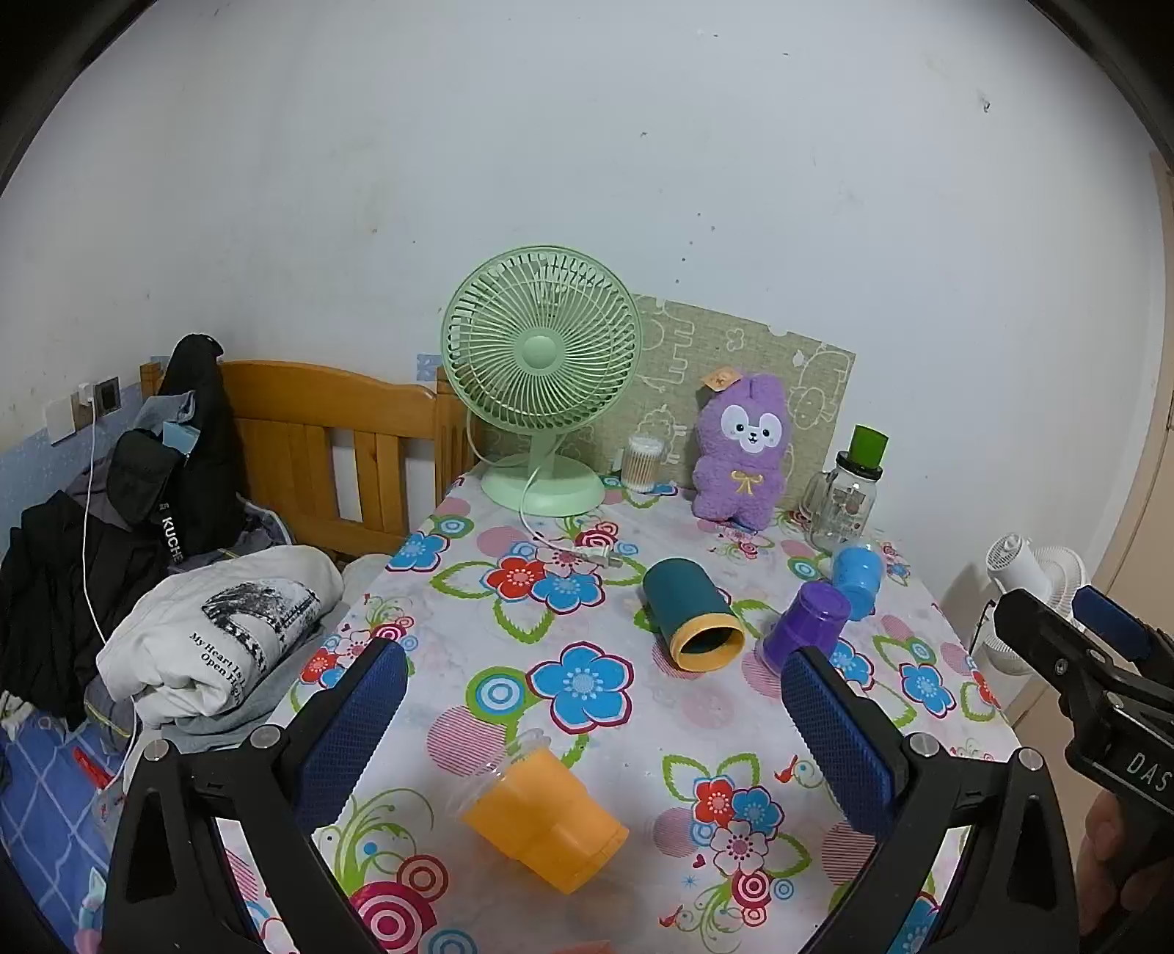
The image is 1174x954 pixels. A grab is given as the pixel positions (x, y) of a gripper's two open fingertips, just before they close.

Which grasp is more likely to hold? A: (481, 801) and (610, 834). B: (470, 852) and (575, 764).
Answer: B

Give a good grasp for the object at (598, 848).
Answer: [[493, 856], [591, 784]]

